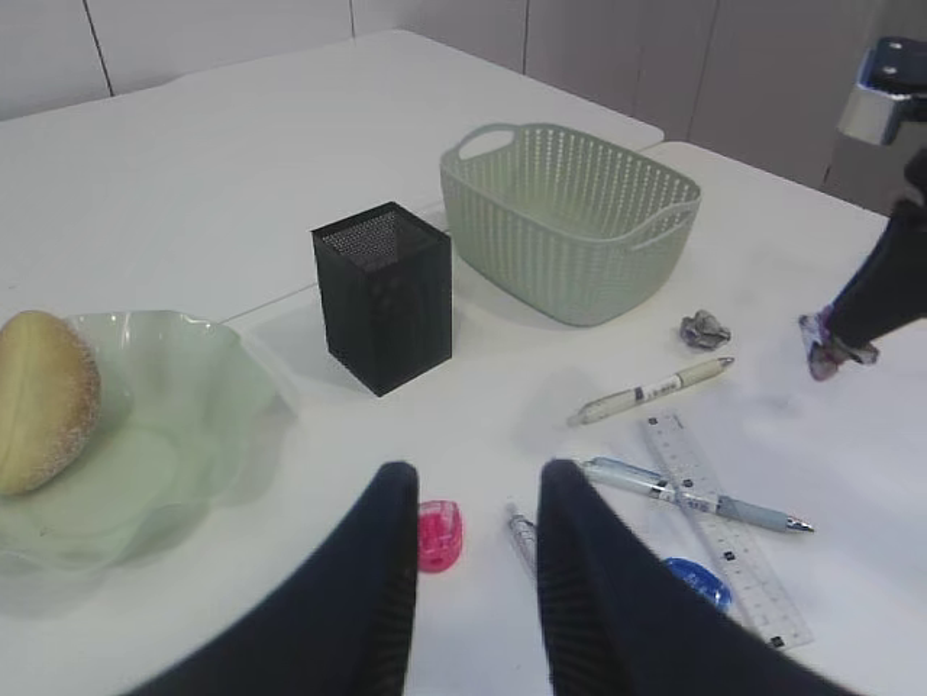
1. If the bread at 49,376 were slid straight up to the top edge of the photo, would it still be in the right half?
no
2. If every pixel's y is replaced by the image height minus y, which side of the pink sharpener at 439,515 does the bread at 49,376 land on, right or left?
left
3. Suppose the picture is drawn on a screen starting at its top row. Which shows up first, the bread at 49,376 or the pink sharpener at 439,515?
the bread
